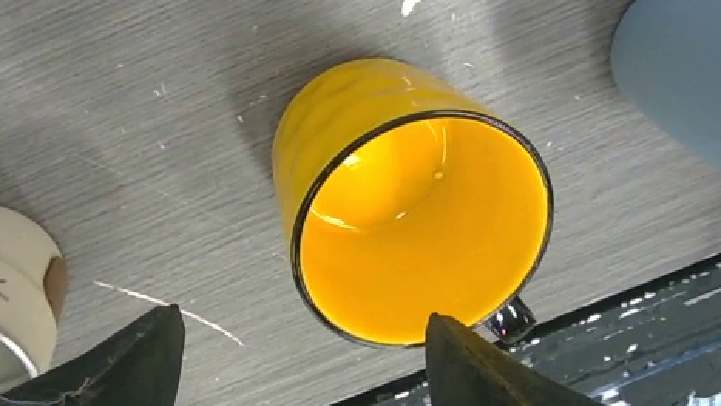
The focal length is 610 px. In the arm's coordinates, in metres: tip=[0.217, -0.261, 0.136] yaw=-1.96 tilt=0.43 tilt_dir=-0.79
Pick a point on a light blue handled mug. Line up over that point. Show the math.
Light blue handled mug: at (707, 56)
Spot straight below the gripper: (276, 228)
Error right in the image ≈ 0.149 m
Error up in the image ≈ 0.050 m
Image right, in the arm's axes = (cos(yaw), sin(yaw)) = (cos(-1.96), sin(-1.96)) = (-0.379, -0.925)
Image up, in the arm's axes = (-sin(yaw), cos(yaw)) = (0.925, -0.379)
Move = error right · image right + error up · image up = 0.149 · (-0.379, -0.925) + 0.050 · (0.925, -0.379) = (-0.010, -0.157) m
Target = tip + move = (0.217, -0.261) + (-0.010, -0.157) = (0.207, -0.418) m
Distance to move = √((-0.010)² + (-0.157)²) = 0.157 m
Lined up to begin with (within 0.02 m)? 0.157 ≥ 0.02, so no
